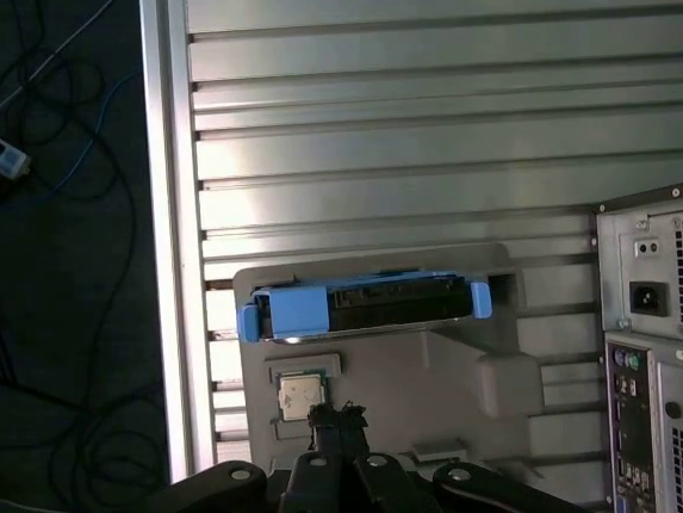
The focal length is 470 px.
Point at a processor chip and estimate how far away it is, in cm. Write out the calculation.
Location: (300, 390)
Edge pixels: (279, 397), (324, 397)
Span in the image = 324 − 279 = 45 px
Physical span ≈ 3.4 cm
Depth = focal length × physical span / span in the image = 470 × 3.4 / 45 = 35.5 cm
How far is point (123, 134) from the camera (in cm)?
119.4
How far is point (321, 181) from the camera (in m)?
0.374
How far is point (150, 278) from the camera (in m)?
1.186
